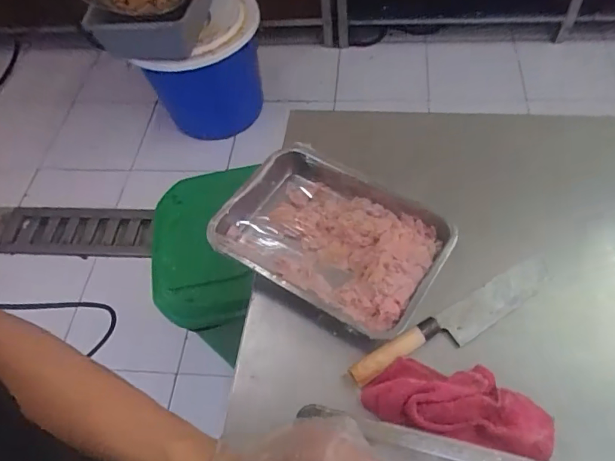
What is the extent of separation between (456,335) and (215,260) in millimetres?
554

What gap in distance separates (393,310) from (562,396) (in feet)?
0.748

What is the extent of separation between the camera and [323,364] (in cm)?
60.0

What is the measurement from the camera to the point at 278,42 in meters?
2.640

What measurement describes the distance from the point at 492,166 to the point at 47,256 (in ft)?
5.396

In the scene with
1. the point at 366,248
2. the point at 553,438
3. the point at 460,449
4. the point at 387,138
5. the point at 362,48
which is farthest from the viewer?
the point at 362,48

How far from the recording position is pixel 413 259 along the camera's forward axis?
0.618 m

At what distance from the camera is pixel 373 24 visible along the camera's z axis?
2468 mm

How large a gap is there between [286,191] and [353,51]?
79.47 inches

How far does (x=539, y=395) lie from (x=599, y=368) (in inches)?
3.20

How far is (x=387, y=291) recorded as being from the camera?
0.599m

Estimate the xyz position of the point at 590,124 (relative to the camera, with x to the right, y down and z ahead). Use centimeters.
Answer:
(51.2, -19.2, 82.0)

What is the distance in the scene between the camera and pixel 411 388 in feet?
1.755

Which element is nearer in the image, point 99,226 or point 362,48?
point 99,226

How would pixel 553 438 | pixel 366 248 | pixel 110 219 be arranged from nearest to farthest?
pixel 553 438 < pixel 366 248 < pixel 110 219

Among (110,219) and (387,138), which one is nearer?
(387,138)

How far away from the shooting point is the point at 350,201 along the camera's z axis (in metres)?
0.713

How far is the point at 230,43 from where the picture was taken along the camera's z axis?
174.2cm

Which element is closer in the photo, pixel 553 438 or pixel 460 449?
pixel 460 449

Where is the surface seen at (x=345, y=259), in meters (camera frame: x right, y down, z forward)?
(0.055, 0.042, 0.672)

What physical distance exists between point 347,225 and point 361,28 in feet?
6.885

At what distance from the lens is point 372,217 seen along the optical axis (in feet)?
2.264

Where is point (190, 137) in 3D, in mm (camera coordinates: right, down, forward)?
(-544, -433, 2229)
